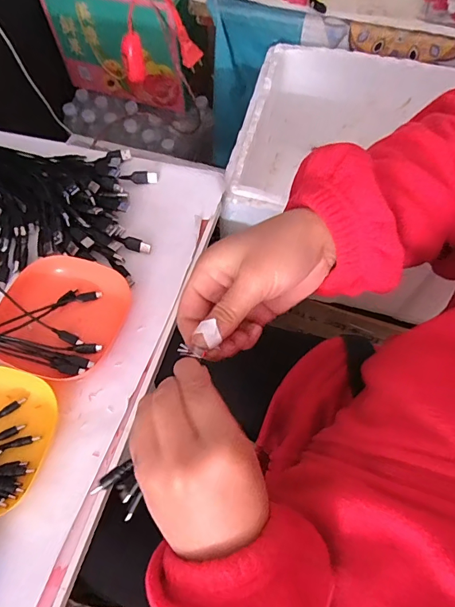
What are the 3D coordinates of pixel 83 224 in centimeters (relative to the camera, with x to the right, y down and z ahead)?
(-17.4, -9.3, 50.0)

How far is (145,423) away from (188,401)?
3.0cm

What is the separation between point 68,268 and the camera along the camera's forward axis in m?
0.472

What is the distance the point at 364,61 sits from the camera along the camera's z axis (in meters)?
0.693

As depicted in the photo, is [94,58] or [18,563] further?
[94,58]

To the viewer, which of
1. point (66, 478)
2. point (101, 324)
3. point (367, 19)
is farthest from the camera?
point (367, 19)

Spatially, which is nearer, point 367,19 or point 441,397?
point 441,397

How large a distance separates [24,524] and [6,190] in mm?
407

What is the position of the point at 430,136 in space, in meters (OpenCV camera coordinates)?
(0.150, -0.122, 0.312)

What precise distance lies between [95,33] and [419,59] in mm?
685

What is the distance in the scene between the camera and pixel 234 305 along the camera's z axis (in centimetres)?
26.7

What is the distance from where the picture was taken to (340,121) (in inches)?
30.77

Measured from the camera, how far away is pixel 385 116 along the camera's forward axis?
75.3 centimetres

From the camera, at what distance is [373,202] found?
0.872 feet

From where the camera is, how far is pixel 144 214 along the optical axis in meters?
0.525

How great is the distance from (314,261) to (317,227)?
0.073 ft

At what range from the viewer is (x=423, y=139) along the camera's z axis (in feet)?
1.020

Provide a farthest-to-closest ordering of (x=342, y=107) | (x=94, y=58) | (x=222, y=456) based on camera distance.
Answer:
(x=94, y=58), (x=342, y=107), (x=222, y=456)

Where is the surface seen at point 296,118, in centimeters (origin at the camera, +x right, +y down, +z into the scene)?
(12.9, -34.1, 78.8)

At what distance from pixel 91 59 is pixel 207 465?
3.536 feet

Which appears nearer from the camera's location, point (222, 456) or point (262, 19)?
point (222, 456)

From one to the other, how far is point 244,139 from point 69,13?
615 millimetres

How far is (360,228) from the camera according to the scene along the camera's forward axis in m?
0.272
